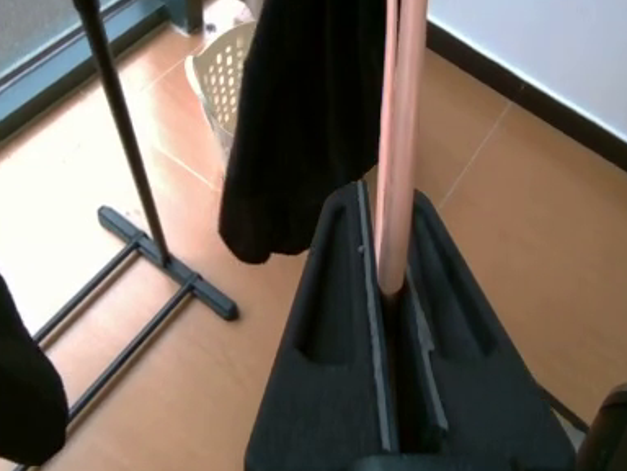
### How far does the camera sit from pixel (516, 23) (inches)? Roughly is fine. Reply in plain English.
The camera is separated from pixel (516, 23) by 54 in.

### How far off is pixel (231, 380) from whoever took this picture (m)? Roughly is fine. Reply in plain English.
The distance between the lens and pixel (231, 380) is 1.12 m.

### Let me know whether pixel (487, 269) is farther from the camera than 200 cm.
nope

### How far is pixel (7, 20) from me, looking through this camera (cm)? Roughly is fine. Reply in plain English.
Seen from the camera, pixel (7, 20) lies at a depth of 129 cm.

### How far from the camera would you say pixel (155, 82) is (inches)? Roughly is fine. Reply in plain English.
Along the camera's viewing axis, pixel (155, 82) is 57 in out.

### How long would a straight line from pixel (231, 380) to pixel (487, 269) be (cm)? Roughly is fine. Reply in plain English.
From pixel (231, 380) to pixel (487, 269) it is 66 cm.

